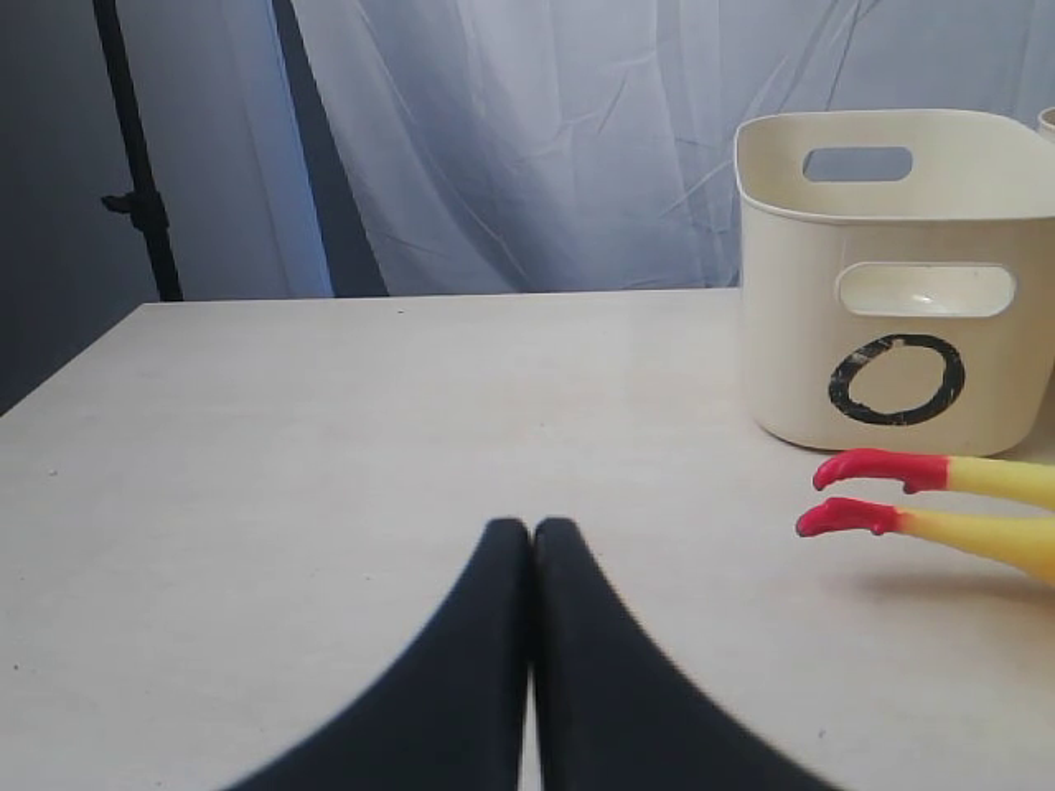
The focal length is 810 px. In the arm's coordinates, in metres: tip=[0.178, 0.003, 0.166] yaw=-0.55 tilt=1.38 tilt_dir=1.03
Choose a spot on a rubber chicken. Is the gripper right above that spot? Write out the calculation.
Rubber chicken: pixel (1019, 542)
Where the gripper would land: below the image
Offset right in the image ≈ 0.202 m
Offset up in the image ≈ 0.172 m
Image right, in the arm's axes = (cos(yaw), sin(yaw)) = (cos(-0.55), sin(-0.55)) = (0.853, -0.523)
Image up, in the arm's axes = (-sin(yaw), cos(yaw)) = (0.523, 0.853)
Move = offset right × image right + offset up × image up = 0.202 × (0.853, -0.523) + 0.172 × (0.523, 0.853) = (0.262, 0.041) m
Goal = tip + move = (0.178, 0.003) + (0.262, 0.041) = (0.440, 0.044) m
Distance to move = √(0.262² + 0.041²) = 0.265 m
Lined up (within 0.02 m)? 0.265 ≥ 0.02, so no
